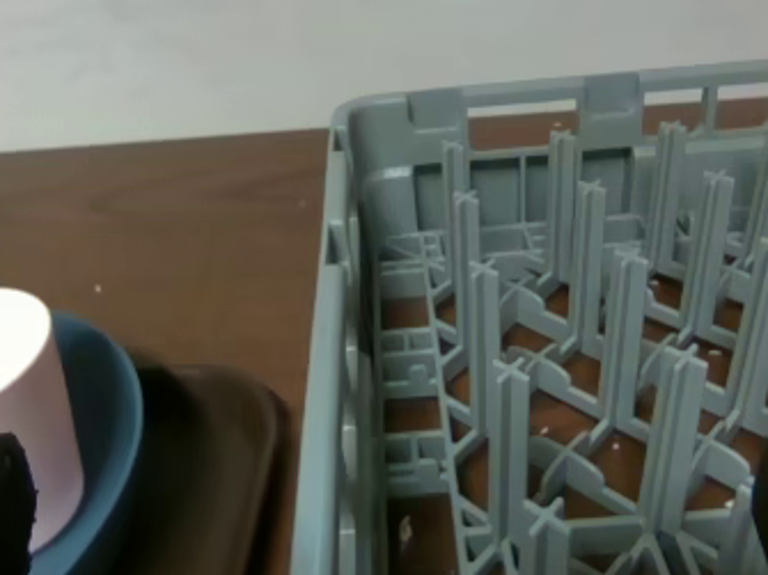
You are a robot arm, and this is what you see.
State whether the plate near <74, 560> appears left or right of the gripper.
=> Left.
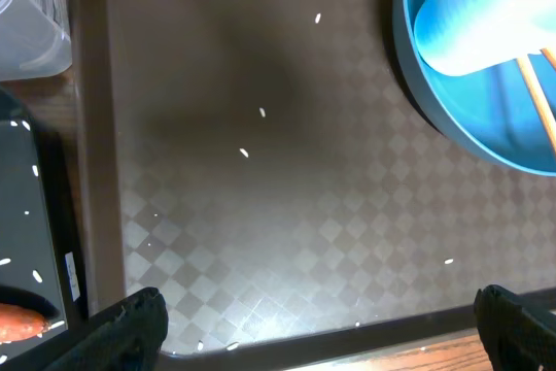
State whether the carrot appears left or right of the gripper.
=> Left.
